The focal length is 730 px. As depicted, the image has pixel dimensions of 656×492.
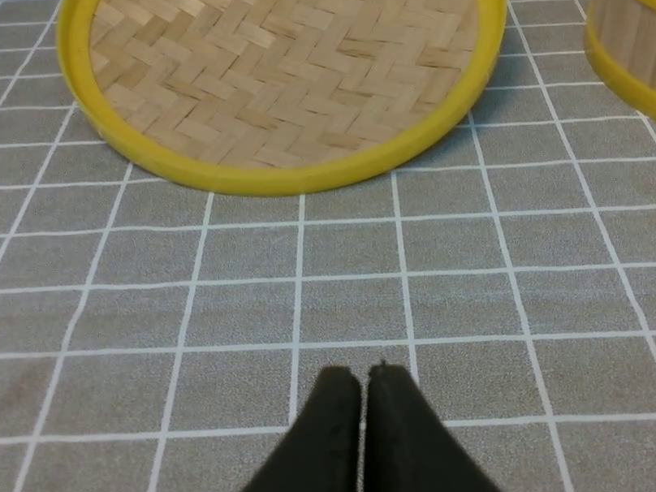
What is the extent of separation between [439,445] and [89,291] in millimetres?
266

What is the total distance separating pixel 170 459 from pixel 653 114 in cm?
31.3

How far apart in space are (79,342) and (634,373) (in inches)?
8.70

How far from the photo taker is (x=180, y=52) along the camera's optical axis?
419 mm

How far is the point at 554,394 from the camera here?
0.28 metres

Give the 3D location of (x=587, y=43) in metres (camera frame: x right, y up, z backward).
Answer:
(0.163, 0.127, -0.456)

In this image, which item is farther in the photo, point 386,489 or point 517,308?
point 517,308

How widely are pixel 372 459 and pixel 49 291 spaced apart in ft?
0.87

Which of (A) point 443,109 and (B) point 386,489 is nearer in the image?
(B) point 386,489

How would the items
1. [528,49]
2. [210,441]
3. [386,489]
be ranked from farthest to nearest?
[528,49]
[210,441]
[386,489]

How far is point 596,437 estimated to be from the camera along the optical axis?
0.855 feet

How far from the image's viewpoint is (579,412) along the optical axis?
10.58 inches

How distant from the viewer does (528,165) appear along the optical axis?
0.38 meters

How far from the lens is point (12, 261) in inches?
13.55

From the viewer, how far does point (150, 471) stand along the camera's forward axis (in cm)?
26.0

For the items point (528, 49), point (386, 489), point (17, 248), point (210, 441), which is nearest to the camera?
point (386, 489)

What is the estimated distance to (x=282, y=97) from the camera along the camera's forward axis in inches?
15.82

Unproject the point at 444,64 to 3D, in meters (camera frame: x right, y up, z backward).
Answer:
(0.065, 0.102, -0.408)

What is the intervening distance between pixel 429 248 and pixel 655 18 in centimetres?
17.9

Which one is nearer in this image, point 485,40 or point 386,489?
point 386,489

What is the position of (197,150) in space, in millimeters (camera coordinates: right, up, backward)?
(-68, 50, -383)

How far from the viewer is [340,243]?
1.124 feet

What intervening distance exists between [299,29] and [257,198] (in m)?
0.11
